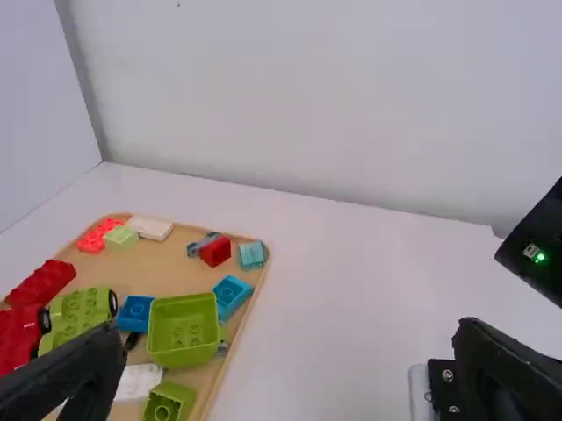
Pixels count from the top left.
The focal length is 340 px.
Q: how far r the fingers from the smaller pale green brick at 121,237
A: About 428 mm
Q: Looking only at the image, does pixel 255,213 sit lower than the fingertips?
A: No
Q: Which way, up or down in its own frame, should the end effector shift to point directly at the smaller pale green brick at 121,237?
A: Down
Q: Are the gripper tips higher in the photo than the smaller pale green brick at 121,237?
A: No
